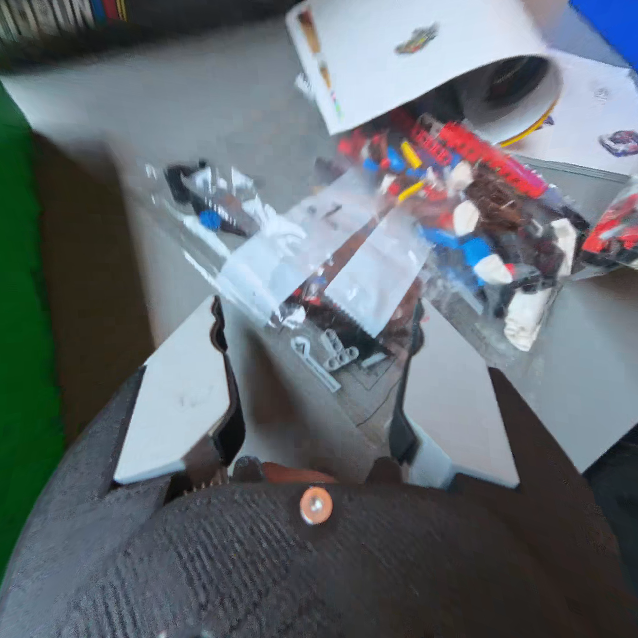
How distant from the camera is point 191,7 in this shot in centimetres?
21.9

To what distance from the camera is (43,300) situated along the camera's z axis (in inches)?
5.72

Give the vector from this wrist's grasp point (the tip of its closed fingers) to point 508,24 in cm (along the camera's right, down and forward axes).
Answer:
(13.6, -19.5, 3.9)

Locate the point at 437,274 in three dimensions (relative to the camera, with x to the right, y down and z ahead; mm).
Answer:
(84, -32, 190)

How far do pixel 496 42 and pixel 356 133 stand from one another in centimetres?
10.6

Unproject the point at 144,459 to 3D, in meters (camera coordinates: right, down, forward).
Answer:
(-0.040, 0.032, 0.061)

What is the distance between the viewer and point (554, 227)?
20.4cm

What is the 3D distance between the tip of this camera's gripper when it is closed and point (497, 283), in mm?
130

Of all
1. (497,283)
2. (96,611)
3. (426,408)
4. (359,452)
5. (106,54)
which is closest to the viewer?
(96,611)

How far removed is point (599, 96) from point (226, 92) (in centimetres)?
43.7

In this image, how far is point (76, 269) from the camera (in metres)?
0.158

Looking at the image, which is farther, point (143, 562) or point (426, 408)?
point (426, 408)

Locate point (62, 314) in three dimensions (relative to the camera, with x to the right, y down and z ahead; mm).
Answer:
(-143, -3, 149)

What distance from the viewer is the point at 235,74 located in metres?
0.230

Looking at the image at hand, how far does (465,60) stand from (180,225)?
22.7cm

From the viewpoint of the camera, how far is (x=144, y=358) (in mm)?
151

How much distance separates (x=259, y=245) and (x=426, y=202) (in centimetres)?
12.7

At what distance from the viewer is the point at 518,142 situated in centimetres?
26.4

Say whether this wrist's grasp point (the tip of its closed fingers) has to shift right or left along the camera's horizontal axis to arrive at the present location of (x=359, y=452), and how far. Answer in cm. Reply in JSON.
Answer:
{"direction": "right", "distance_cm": 2.4}

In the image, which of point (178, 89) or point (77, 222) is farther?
point (178, 89)

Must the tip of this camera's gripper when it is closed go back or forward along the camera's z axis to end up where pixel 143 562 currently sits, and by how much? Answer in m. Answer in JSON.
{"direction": "back", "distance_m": 0.109}

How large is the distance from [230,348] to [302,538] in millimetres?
127

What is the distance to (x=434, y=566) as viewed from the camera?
4.3cm

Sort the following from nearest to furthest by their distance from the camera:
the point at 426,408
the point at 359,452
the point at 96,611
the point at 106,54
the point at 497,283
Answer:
the point at 96,611 → the point at 426,408 → the point at 359,452 → the point at 497,283 → the point at 106,54

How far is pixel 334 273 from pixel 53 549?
14.7cm

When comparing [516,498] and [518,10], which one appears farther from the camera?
[518,10]

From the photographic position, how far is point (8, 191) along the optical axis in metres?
0.138
